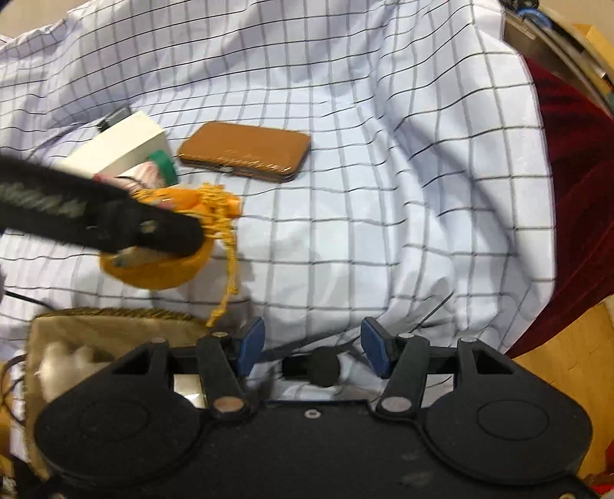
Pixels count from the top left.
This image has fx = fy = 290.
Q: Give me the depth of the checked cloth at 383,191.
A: 28.2 cm
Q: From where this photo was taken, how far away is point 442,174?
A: 26.3 cm
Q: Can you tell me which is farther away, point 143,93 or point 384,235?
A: Point 143,93
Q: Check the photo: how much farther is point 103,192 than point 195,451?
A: 2.6 cm
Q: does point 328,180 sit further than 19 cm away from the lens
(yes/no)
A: Yes
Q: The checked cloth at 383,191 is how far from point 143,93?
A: 46.9 cm
